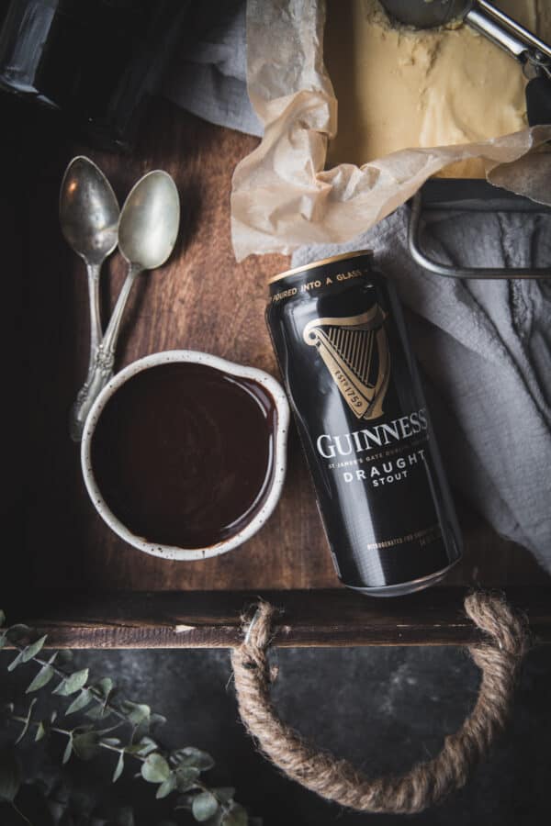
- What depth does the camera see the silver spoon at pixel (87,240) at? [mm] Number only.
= 484
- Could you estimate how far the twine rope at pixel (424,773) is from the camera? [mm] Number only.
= 424
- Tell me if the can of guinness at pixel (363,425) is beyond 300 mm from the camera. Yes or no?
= Yes
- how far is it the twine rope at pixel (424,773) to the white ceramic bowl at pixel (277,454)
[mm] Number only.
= 159
